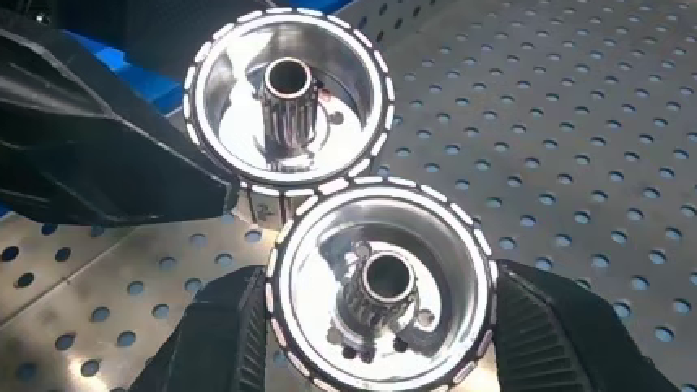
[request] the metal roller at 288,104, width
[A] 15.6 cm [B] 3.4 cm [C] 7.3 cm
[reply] B
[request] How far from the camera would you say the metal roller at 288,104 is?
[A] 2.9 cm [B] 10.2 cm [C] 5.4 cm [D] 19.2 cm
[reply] B
